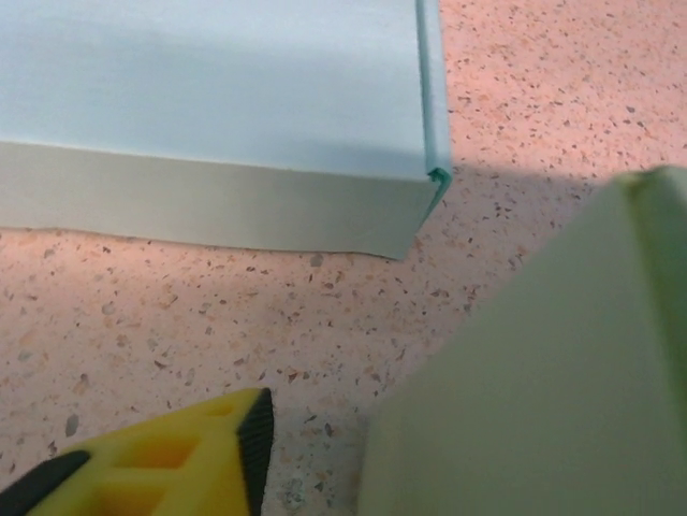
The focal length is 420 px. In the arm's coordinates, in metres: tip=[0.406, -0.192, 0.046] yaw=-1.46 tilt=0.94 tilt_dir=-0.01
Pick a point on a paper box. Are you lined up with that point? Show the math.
Paper box: at (259, 124)
Where the gripper would land if lowered vertically: (330, 423)
Gap right in the image ≈ -0.026 m
Gap up in the image ≈ 0.071 m
Image right, in the arm's axes = (cos(yaw), sin(yaw)) = (cos(-1.46), sin(-1.46)) = (0.111, -0.994)
Image up, in the arm's axes = (-sin(yaw), cos(yaw)) = (0.994, 0.111)
Move = gap right × image right + gap up × image up = -0.026 × (0.111, -0.994) + 0.071 × (0.994, 0.111) = (0.068, 0.034) m
New position = tip + move = (0.406, -0.192) + (0.068, 0.034) = (0.474, -0.158) m
Length of the move = √(0.068² + 0.034²) = 0.076 m
Lined up (within 0.02 m)? 0.076 ≥ 0.02, so no
